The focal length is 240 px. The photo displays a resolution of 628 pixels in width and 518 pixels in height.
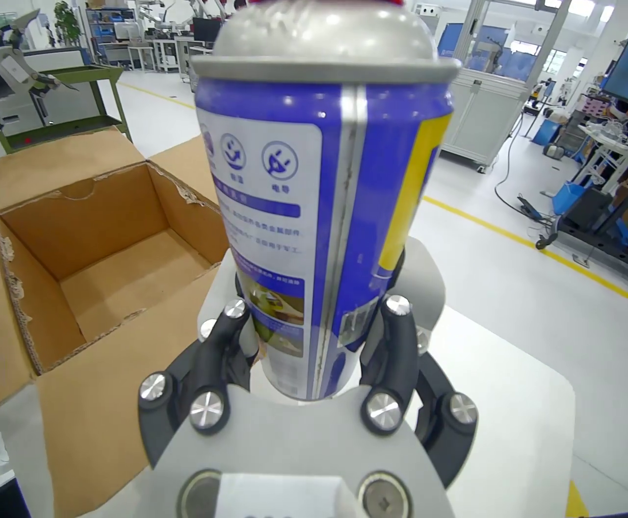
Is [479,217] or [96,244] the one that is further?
[479,217]

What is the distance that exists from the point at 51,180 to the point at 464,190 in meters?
2.773

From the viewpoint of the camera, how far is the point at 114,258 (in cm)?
45.0

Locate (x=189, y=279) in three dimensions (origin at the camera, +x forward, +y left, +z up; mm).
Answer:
(434, 213, -56)

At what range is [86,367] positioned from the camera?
17.9 cm

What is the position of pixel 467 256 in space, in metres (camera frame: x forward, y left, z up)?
(1.507, -1.090, -0.046)

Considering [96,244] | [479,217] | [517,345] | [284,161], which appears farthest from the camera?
[479,217]

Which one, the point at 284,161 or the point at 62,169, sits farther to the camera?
the point at 62,169

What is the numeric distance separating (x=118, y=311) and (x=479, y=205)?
254.6 centimetres

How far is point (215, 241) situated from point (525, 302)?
5.533 feet

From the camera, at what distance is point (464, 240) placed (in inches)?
64.35

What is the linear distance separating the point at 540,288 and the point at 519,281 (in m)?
0.133

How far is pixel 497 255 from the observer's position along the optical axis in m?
1.537

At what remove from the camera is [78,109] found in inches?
57.03

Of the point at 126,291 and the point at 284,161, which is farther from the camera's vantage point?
the point at 126,291

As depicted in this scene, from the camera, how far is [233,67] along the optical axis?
0.157ft

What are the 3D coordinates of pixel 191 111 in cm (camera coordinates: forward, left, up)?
(328.4, 160.5, 198.1)

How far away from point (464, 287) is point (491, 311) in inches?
7.14

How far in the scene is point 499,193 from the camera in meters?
2.236

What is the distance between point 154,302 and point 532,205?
3.080 meters

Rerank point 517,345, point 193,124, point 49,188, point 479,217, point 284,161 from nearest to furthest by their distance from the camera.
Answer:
point 284,161, point 49,188, point 517,345, point 479,217, point 193,124

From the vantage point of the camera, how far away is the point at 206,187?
0.370 meters

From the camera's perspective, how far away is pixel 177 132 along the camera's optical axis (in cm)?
263.6
